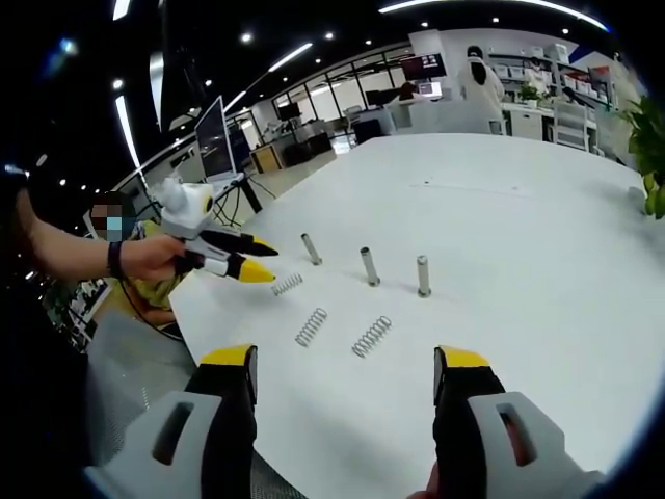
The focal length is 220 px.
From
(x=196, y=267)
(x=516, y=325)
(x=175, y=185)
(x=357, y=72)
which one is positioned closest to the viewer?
(x=516, y=325)

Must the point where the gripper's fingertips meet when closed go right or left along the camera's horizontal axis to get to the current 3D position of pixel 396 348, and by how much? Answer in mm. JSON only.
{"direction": "right", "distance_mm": 54}

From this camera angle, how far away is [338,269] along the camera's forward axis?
347mm

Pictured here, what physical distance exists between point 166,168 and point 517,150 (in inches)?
267.71

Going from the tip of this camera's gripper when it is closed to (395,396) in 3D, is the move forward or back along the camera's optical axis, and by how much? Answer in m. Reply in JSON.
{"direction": "forward", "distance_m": 0.050}

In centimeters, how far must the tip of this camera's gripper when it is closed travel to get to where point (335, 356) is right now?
12.0

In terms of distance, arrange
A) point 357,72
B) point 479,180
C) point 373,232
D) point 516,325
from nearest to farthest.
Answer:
point 516,325 < point 373,232 < point 479,180 < point 357,72

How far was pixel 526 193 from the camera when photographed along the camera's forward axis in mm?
339

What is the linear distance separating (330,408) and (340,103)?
619.9cm

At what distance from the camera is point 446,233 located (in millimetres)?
331

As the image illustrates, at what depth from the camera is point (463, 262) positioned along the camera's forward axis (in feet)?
0.897

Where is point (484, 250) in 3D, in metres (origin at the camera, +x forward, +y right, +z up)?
(0.277, 0.211, 0.006)

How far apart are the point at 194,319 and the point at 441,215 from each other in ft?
1.708

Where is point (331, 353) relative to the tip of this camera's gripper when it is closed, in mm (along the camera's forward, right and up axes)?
(109, -16, -53)

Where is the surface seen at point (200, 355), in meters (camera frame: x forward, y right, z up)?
(0.282, -0.236, -0.168)

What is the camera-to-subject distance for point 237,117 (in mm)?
4749

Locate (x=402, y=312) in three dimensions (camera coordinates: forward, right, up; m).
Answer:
(0.249, 0.072, -0.070)

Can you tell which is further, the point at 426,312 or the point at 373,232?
the point at 373,232

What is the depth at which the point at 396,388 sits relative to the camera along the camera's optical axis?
0.181 metres

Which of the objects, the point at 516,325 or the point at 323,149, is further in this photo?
the point at 323,149

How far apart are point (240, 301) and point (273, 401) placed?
8.08 inches

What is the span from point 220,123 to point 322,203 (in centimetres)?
37.6

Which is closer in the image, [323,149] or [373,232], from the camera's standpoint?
[373,232]

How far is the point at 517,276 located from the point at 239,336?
0.407 m

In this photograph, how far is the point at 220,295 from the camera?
392mm

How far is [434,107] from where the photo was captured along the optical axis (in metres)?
0.922

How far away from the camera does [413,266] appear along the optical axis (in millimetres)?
302
